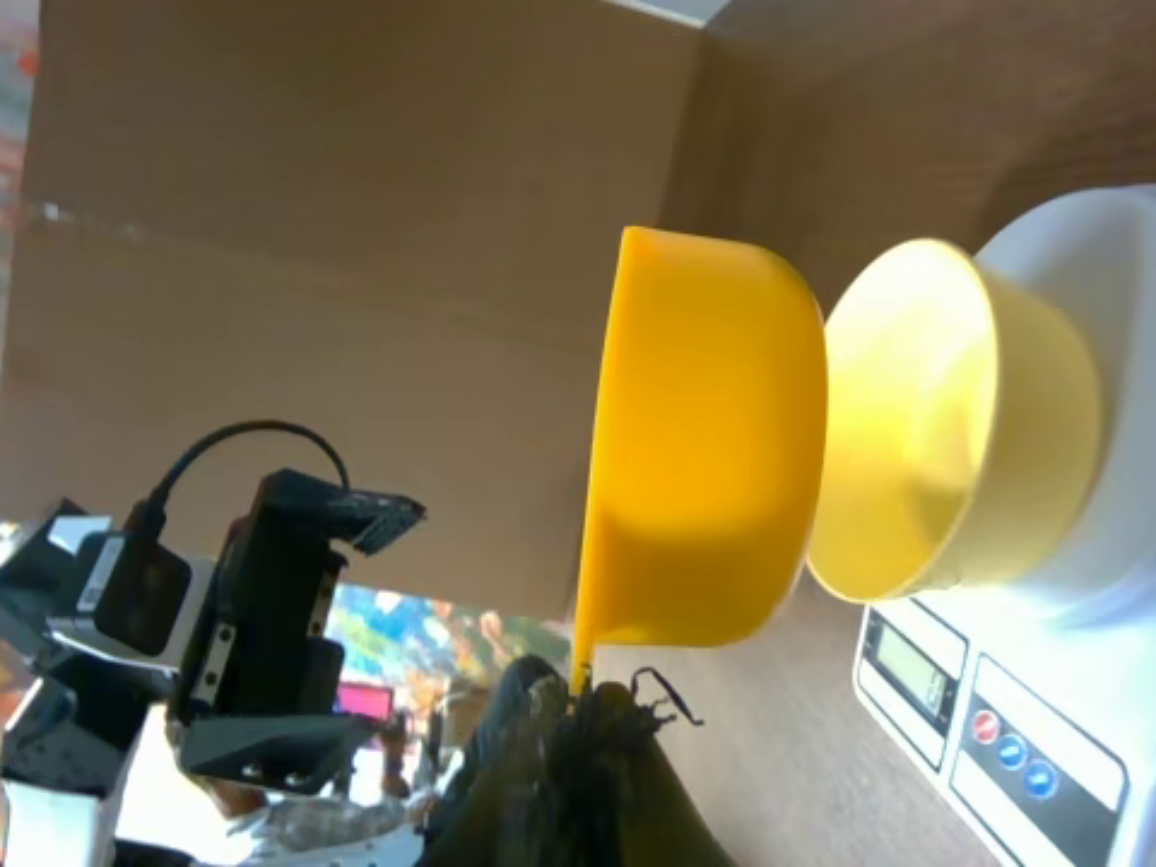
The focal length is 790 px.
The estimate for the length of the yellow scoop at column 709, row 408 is 56 millimeters.
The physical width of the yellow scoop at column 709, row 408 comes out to 29 millimeters.
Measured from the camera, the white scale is 245 millimeters away.
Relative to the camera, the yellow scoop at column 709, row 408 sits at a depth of 96 millimeters.
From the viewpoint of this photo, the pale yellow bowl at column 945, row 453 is 287 millimeters away.
